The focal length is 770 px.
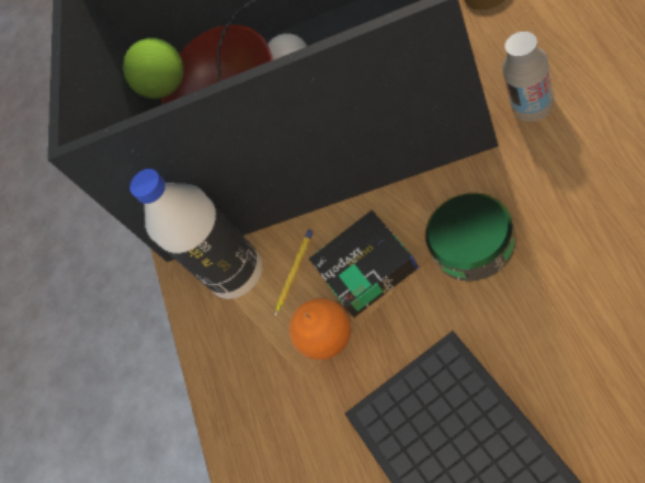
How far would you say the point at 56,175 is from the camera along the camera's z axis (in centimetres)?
219.2

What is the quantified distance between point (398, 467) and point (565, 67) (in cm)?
46.3

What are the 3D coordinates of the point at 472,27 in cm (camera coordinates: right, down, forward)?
(17.5, -25.0, 90.8)

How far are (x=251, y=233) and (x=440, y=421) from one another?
0.319m

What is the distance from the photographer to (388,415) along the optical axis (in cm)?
70.4

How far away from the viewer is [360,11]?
3.218 ft

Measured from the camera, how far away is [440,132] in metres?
0.782

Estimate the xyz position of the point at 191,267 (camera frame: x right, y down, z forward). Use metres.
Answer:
(-0.135, 0.027, 0.785)

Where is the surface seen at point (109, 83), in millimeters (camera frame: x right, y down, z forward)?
(-245, -181, 887)

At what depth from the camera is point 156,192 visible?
2.308 ft

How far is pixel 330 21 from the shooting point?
991 millimetres

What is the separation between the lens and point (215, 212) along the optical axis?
0.763 m

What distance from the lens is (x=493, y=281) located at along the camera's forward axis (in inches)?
29.49

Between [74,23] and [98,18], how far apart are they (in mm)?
72

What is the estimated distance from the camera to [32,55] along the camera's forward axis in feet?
8.220
